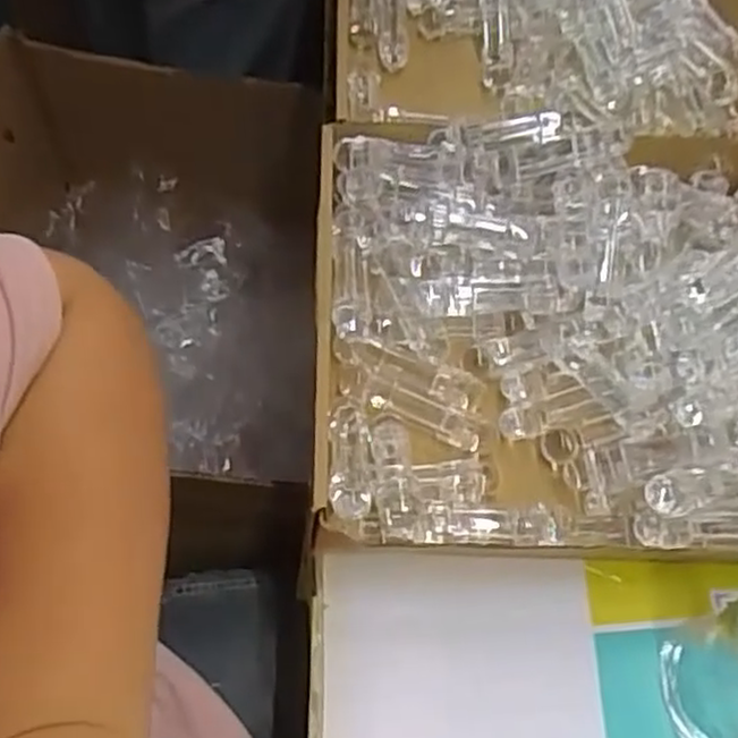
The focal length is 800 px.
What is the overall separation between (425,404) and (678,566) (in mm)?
168

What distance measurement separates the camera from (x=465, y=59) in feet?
2.170

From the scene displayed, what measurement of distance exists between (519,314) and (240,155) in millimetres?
473

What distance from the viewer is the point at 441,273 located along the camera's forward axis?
500 mm

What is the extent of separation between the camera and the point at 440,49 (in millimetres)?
670

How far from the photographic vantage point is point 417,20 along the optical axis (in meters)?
0.675

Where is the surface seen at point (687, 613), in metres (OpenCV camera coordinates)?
(0.172, 0.135, 0.435)

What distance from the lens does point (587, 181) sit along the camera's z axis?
0.530 m

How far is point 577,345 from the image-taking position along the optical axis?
487mm

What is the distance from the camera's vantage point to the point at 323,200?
50.1 cm

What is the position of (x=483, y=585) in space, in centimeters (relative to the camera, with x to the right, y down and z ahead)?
(6.2, 12.0, 43.3)

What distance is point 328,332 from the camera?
46.0cm

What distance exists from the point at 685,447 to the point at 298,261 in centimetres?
63.5

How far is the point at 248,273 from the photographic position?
0.995 m

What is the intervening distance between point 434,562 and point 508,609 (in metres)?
0.047

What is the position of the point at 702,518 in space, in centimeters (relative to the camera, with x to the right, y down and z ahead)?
(17.3, 8.1, 42.5)
